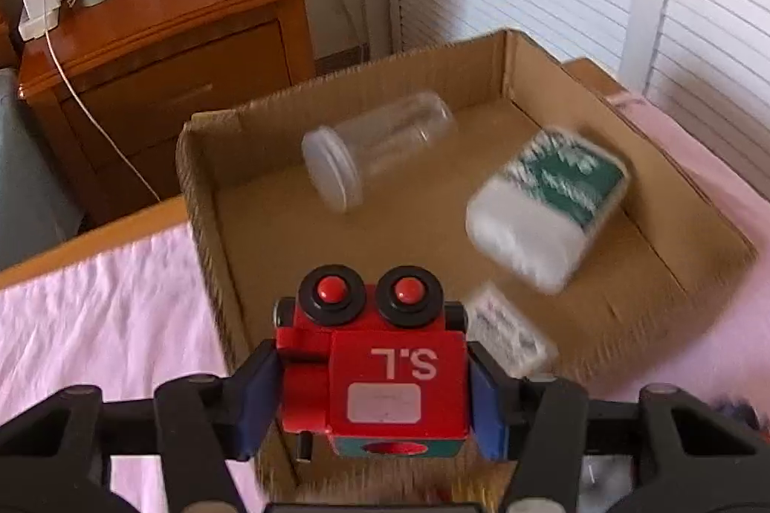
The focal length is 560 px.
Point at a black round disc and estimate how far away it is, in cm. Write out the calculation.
Position in the image: (401, 314)
Edges: (374, 297), (443, 297)
Apparent span = 443 - 374 = 69 px
Actual span ~ 1.8 cm
Depth = focal length * actual span / apparent span = 560 * 1.8 / 69 = 14.6 cm
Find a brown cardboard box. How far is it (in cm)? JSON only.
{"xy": [666, 263], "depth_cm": 30.2}
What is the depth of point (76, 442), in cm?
7.2
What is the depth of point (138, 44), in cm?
73.9
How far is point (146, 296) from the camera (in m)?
0.339
